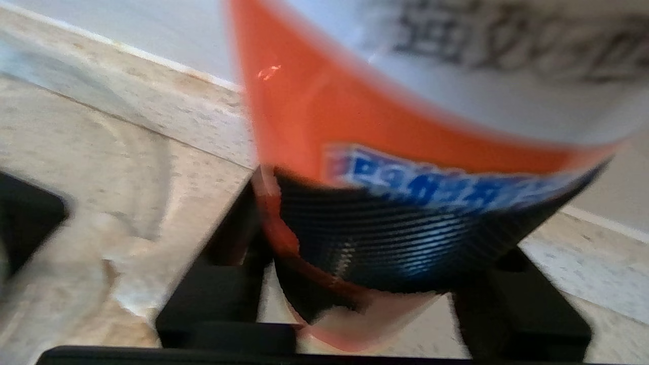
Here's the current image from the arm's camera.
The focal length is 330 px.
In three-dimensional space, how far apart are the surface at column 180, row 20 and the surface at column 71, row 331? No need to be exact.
6in
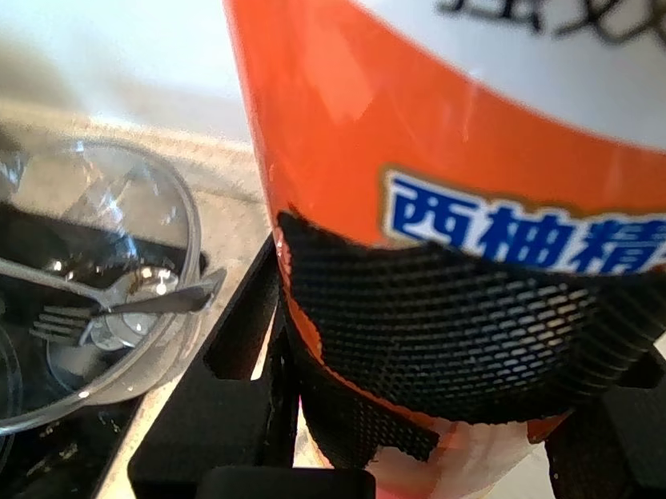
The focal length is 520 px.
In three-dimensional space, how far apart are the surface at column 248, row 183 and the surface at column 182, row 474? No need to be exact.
14in
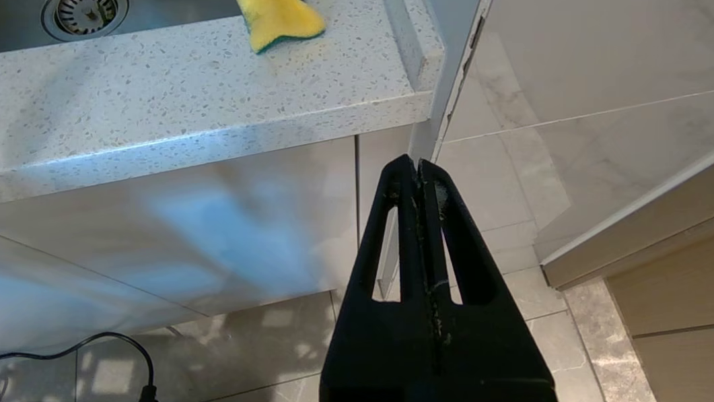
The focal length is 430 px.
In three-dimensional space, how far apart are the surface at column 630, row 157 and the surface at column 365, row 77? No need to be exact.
13in
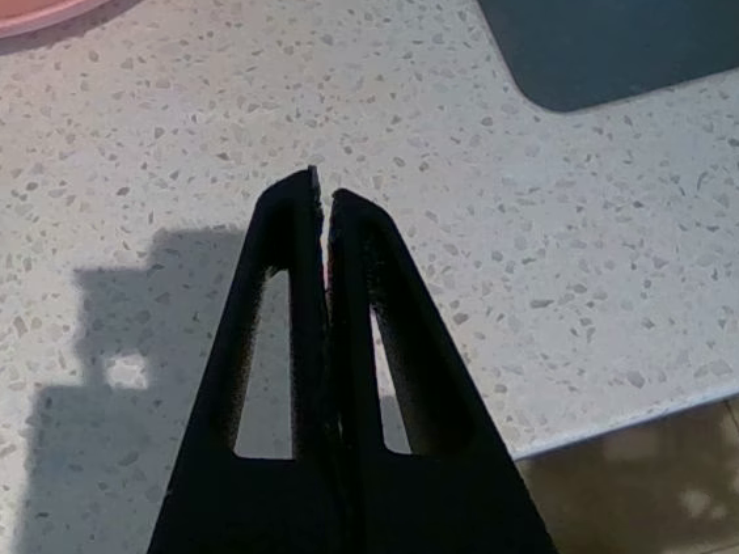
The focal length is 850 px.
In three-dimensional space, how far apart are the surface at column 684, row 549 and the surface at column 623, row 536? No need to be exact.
3in
